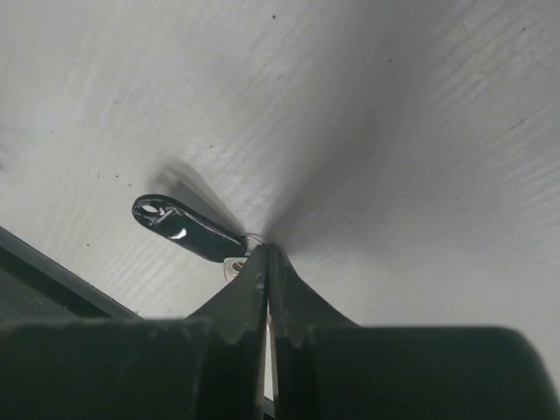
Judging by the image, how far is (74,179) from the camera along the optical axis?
0.500ft

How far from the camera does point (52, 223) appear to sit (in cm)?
17.5

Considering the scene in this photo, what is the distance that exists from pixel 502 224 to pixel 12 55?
0.168 metres

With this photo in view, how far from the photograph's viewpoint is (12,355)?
3.1cm

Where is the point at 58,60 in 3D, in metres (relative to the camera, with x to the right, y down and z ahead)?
(-0.071, -0.048, 0.119)

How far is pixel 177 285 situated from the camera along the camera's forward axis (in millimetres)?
182

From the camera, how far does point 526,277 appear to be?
130mm

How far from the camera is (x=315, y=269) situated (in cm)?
15.2

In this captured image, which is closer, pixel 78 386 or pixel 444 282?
pixel 78 386

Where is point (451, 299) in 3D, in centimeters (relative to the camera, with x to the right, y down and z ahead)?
(6.6, 3.4, 14.5)

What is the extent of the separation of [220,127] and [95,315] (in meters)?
0.164

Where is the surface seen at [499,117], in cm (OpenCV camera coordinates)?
(5.8, -2.4, 10.0)

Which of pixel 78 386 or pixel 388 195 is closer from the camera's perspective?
pixel 78 386

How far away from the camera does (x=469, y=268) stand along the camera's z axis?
134 millimetres

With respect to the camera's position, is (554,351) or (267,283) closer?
(267,283)

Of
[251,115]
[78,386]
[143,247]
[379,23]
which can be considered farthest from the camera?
[143,247]

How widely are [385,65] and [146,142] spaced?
83mm

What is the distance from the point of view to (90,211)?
0.533ft

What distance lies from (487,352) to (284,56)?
9.0 cm

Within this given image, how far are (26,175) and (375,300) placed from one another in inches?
6.15

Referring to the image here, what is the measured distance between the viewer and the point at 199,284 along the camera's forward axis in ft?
0.581

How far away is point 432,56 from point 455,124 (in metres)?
0.020

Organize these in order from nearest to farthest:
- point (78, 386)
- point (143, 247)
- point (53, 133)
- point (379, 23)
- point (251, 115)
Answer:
point (78, 386) → point (379, 23) → point (251, 115) → point (53, 133) → point (143, 247)
